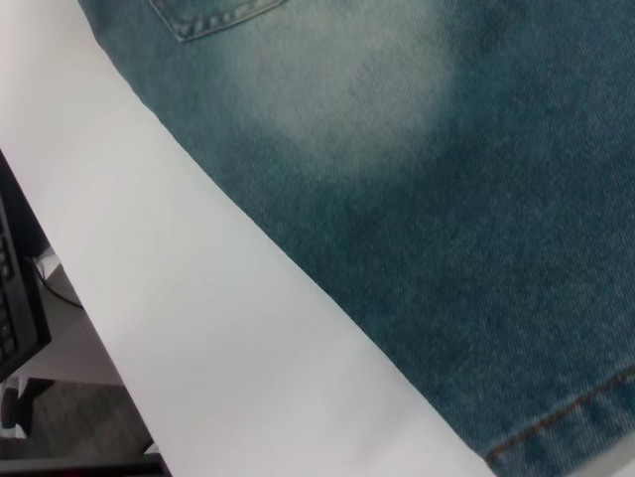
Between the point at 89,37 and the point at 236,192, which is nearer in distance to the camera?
the point at 236,192

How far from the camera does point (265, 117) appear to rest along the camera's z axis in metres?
0.303

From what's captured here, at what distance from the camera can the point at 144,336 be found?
308mm

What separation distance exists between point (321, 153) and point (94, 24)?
0.200 meters

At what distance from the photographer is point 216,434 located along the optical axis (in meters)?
0.272

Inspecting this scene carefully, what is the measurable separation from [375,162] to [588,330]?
11.1 centimetres

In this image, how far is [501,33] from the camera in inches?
9.91

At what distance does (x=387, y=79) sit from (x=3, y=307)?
643mm

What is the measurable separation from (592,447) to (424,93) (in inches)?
6.03

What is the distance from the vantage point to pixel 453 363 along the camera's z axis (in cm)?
22.9

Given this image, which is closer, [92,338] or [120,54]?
[120,54]

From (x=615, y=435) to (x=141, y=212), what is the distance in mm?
248

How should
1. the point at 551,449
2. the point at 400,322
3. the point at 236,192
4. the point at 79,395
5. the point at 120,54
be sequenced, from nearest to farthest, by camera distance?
the point at 551,449 < the point at 400,322 < the point at 236,192 < the point at 120,54 < the point at 79,395

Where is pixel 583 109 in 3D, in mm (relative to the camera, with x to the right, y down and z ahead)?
(97, -49, 227)

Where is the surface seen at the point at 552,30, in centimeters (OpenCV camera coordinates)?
(9.1, -8.3, 24.1)

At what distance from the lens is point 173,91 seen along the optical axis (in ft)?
1.106

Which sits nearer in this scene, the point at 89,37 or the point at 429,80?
the point at 429,80

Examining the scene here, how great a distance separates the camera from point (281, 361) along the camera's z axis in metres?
0.265

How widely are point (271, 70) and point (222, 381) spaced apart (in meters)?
0.157

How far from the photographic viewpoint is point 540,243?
0.225m

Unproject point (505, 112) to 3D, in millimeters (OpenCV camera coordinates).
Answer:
(73, -51, 243)

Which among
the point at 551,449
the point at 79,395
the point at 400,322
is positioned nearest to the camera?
the point at 551,449

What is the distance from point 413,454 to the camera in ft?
0.746
